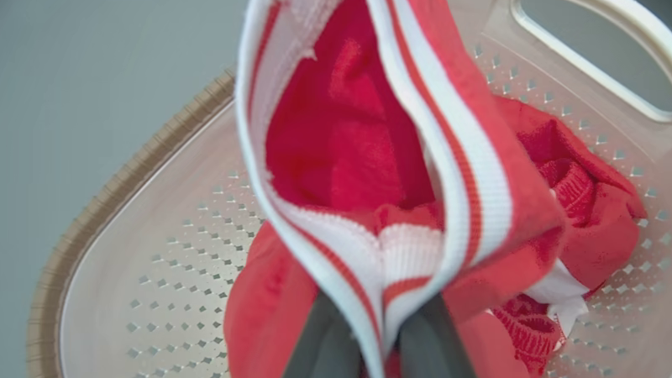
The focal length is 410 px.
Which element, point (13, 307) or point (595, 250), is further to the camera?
point (13, 307)

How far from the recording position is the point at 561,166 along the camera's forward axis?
247 mm

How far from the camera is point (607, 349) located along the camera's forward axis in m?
0.212

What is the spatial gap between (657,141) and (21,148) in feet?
1.724

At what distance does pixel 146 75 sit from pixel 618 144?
0.409 metres

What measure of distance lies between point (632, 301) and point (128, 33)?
0.497m

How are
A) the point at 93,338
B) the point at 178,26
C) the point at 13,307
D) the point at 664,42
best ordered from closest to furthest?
the point at 664,42, the point at 93,338, the point at 13,307, the point at 178,26

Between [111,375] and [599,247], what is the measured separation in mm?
256

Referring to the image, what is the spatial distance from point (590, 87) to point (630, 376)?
0.149 m

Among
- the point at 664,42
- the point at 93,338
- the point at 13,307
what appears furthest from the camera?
the point at 13,307

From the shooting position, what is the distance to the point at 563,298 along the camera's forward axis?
0.236m

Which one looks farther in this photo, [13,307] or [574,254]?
[13,307]

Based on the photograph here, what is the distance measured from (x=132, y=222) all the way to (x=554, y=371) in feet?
0.833

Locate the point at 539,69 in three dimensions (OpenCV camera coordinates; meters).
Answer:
(0.118, -0.070, 0.233)

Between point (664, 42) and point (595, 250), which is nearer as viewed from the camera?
point (664, 42)

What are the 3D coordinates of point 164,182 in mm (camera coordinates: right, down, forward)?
(-84, -3, 209)

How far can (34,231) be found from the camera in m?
0.393

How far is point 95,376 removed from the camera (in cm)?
18.6

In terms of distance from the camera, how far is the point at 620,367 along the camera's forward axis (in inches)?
7.61

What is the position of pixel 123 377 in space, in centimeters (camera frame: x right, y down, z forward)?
(-10.1, 9.0, 19.8)

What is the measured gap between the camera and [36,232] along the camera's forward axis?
392 mm

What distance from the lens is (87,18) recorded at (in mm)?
458

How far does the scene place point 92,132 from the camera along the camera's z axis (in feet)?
1.355
